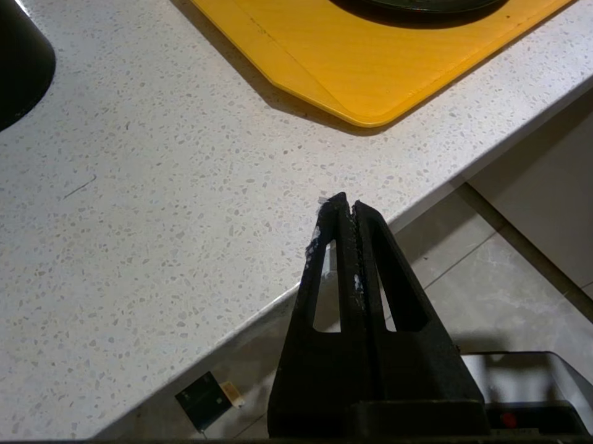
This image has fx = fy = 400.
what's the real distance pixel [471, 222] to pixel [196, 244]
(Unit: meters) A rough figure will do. 1.05
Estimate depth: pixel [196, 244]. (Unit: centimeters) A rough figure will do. 26
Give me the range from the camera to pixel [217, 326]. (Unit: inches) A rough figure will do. 9
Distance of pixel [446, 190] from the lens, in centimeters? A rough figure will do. 28
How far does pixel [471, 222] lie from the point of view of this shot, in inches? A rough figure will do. 45
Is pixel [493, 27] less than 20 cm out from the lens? no
